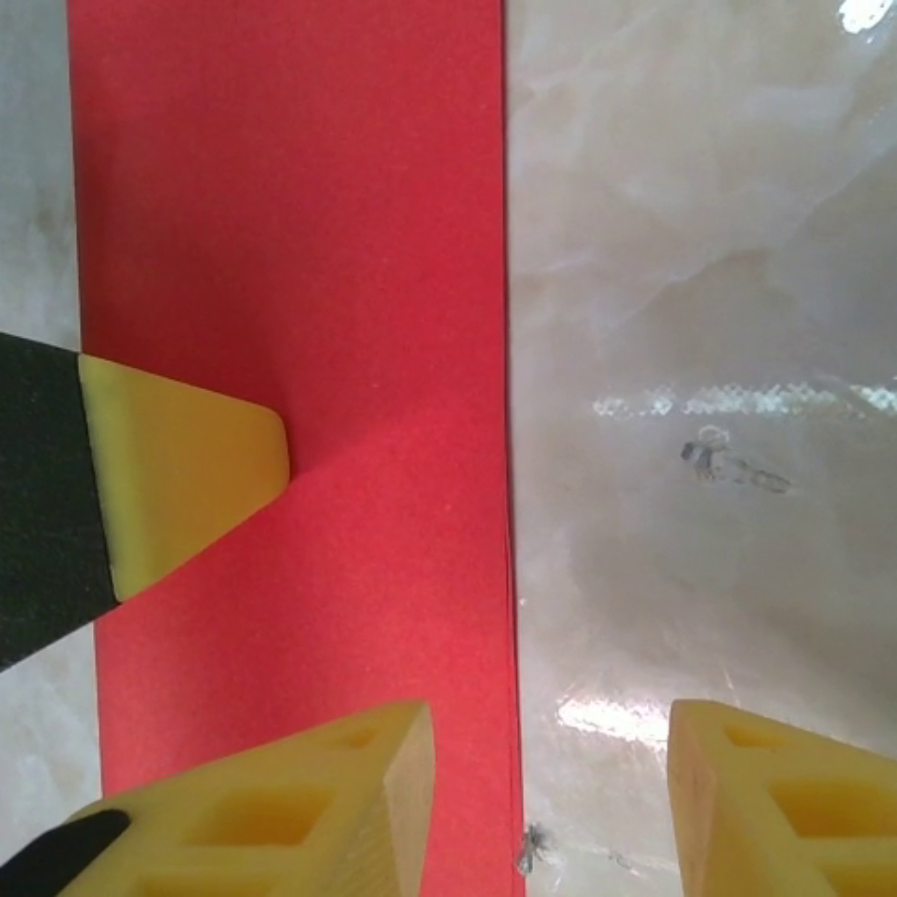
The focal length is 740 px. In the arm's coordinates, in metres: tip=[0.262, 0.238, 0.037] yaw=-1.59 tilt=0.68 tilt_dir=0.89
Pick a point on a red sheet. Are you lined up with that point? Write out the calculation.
Red sheet: pixel (292, 159)
Where the gripper would land if lowered straight down: (647, 669)
Error right in the image ≈ -0.078 m
Error up in the image ≈ 0.094 m
Image right, in the arm's axes = (cos(yaw), sin(yaw)) = (cos(-1.59), sin(-1.59)) = (-0.019, -1.000)
Image up, in the arm's axes = (-sin(yaw), cos(yaw)) = (1.000, -0.019)
Move = error right · image right + error up · image up = -0.078 · (-0.019, -1.000) + 0.094 · (1.000, -0.019) = (0.095, 0.076) m
Target = tip + move = (0.262, 0.238) + (0.095, 0.076) = (0.357, 0.314) m
Length of the move = √(0.095² + 0.076²) = 0.122 m
Lined up (within 0.02 m)? 0.122 ≥ 0.02, so no
